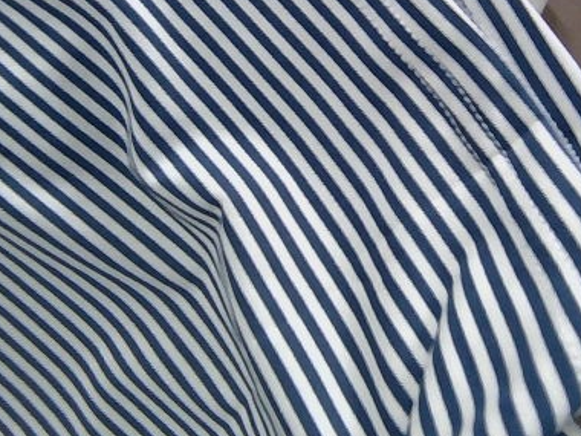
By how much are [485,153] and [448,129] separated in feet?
0.045

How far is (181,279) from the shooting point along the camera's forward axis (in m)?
0.246

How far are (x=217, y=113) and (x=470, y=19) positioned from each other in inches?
3.36

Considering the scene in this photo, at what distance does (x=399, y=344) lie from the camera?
21.0 cm

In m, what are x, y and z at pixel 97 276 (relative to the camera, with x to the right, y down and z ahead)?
(-0.066, 0.020, 0.252)

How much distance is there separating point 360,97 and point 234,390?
0.105 metres

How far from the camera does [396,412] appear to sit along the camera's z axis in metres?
0.208

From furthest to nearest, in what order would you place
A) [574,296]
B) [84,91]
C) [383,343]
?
[84,91] → [383,343] → [574,296]

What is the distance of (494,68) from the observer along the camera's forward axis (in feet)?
0.689

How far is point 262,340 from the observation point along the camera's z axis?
0.712 ft

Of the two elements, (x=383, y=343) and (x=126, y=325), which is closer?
(x=383, y=343)

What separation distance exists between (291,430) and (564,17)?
0.154 m

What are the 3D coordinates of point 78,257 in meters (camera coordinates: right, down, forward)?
(-0.072, 0.013, 0.250)

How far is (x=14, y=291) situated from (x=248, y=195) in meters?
0.097

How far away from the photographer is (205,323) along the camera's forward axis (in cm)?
24.5

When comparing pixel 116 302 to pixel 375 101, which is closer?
pixel 375 101

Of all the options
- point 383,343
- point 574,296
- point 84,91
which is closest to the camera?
point 574,296

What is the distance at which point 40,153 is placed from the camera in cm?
24.7

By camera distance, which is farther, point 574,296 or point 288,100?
point 288,100

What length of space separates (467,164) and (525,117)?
0.074 ft

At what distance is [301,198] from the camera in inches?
8.76

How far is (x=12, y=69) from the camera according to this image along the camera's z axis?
246mm

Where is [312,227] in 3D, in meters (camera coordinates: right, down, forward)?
(0.007, 0.003, 0.221)
